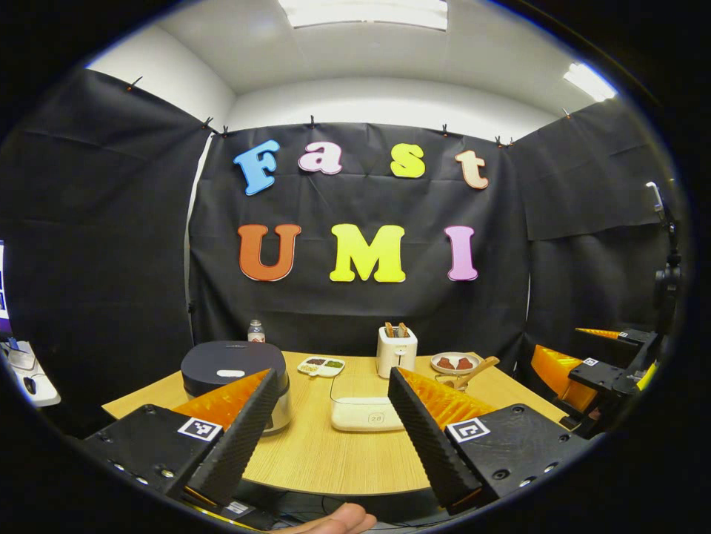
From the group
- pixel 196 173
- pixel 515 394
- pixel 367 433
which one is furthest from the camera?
pixel 196 173

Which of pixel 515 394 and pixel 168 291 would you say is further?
pixel 168 291

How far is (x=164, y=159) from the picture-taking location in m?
0.77

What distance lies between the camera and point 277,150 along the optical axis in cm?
110.0

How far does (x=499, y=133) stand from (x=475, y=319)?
1.31 meters

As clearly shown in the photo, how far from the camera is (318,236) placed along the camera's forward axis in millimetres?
1077

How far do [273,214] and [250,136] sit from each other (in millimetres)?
629

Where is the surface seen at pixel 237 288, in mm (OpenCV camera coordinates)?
(-560, 113, 1021)

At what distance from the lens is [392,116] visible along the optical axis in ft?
3.72

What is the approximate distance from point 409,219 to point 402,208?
0.237ft

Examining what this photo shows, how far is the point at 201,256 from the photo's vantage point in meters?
1.01

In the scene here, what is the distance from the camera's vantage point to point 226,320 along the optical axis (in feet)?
3.34

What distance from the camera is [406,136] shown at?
3.607ft

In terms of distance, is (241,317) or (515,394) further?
(241,317)

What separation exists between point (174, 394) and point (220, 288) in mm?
689

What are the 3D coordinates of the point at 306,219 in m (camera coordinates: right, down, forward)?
(-0.232, -0.258, 1.083)

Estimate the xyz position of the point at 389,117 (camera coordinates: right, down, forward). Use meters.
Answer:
(0.213, -1.002, 1.132)

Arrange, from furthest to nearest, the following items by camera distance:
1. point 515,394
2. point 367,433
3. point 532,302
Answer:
1. point 532,302
2. point 515,394
3. point 367,433

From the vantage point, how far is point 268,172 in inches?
42.99

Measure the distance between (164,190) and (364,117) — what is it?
118.9cm

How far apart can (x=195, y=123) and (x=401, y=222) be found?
1335 millimetres

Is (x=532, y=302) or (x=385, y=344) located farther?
(x=532, y=302)

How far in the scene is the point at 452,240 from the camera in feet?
3.45
